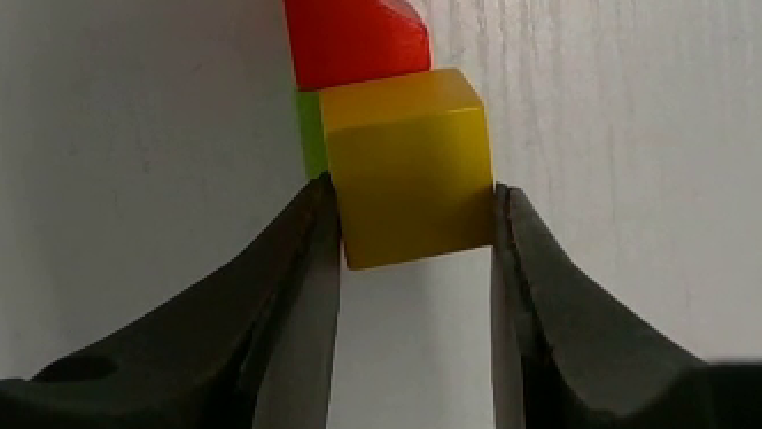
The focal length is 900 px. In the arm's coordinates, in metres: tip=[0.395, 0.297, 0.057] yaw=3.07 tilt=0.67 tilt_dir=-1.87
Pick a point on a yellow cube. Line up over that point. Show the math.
Yellow cube: at (407, 150)
Where the gripper would land: (419, 205)
Offset right in the image ≈ -0.003 m
Offset up in the image ≈ 0.011 m
Image right, in the arm's axes = (cos(yaw), sin(yaw)) = (cos(3.07), sin(3.07)) = (-0.997, 0.072)
Image up, in the arm's axes = (-sin(yaw), cos(yaw)) = (-0.072, -0.997)
Move = offset right · image right + offset up · image up = -0.003 · (-0.997, 0.072) + 0.011 · (-0.072, -0.997) = (0.002, -0.011) m
New position = tip + move = (0.395, 0.297) + (0.002, -0.011) = (0.397, 0.286) m
Distance to move = √(0.002² + (-0.011)²) = 0.011 m
Lined up already (within 0.02 m)? 0.011 < 0.02, so yes
